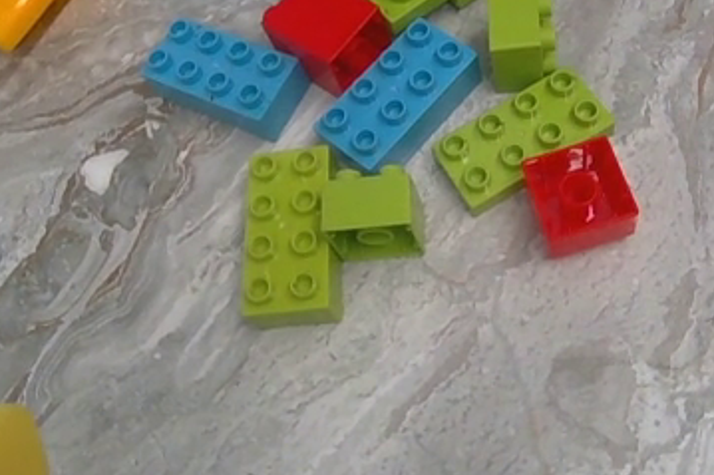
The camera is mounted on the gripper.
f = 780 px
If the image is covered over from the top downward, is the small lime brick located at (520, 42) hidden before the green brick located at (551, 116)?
yes
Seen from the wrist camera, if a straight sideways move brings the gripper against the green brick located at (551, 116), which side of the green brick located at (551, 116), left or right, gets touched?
left
